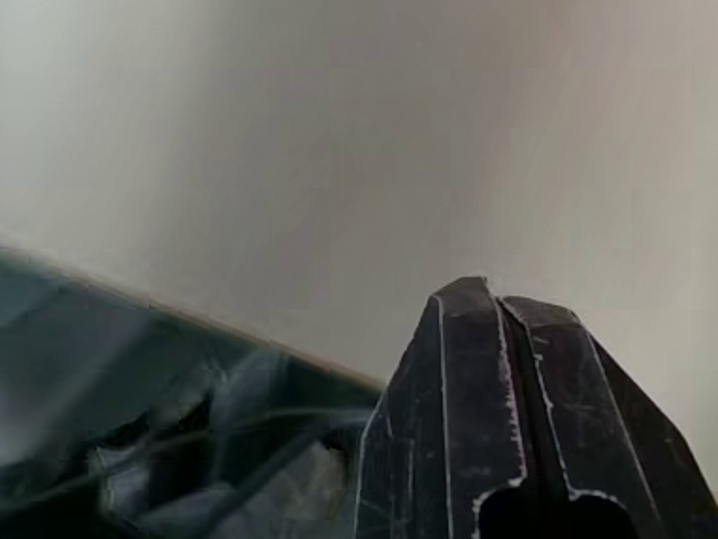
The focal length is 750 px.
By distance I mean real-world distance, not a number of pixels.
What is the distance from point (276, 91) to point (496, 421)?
0.453ft

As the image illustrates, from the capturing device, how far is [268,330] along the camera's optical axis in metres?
0.187

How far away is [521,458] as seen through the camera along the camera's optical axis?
6.2cm

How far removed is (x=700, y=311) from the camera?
0.135 m

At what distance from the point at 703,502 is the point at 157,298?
6.54 inches

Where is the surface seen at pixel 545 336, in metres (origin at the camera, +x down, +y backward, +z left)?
(0.007, -0.078, -0.020)

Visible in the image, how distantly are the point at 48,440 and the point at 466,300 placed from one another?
386mm

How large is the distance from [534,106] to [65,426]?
359 mm

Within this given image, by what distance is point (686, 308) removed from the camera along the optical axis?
5.37 inches

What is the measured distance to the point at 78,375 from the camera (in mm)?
457

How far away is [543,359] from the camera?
0.243 ft

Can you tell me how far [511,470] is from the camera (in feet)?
0.202

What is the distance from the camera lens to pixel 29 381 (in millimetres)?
448

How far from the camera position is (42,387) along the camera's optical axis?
0.447 meters

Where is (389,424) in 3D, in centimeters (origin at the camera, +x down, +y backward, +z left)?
(1.5, -7.2, -0.3)

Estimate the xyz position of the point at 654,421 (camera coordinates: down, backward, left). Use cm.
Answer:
(1.5, -6.8, -2.8)
